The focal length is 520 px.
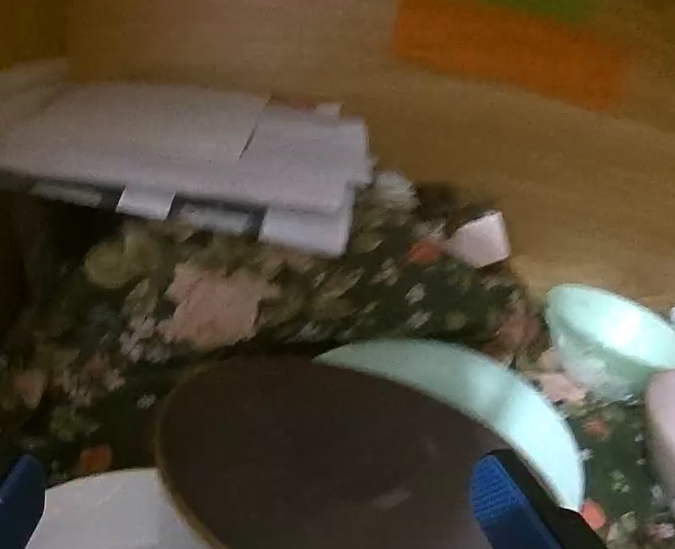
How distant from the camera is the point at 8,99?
0.902 feet

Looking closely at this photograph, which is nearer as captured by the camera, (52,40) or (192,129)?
(192,129)

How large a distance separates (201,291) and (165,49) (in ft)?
0.711

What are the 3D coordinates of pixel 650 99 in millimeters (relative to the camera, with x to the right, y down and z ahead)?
(283, -155, 383)

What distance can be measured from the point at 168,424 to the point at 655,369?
323mm

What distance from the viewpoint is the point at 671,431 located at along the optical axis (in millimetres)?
299

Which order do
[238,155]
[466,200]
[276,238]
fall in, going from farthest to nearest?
[466,200]
[238,155]
[276,238]

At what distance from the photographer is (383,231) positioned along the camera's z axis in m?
0.303

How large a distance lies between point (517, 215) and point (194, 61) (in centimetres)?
29.6

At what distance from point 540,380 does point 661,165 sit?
236 mm

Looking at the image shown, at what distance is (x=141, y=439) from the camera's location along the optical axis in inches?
9.96

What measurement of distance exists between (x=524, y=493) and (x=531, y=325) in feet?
1.093

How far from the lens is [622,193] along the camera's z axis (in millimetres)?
423

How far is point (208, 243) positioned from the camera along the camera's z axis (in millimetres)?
271

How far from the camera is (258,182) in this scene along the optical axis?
246mm

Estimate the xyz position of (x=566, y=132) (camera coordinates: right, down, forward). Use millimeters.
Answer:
(197, -120, 401)

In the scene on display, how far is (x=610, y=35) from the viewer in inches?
14.20

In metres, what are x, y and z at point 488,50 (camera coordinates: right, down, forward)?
(0.123, -0.176, 0.373)

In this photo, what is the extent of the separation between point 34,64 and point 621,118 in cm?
47.2

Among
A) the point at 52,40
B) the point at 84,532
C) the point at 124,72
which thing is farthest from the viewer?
the point at 124,72

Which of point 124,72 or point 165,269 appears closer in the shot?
point 165,269

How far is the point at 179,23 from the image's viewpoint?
359 millimetres

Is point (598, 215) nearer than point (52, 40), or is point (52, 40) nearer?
point (52, 40)
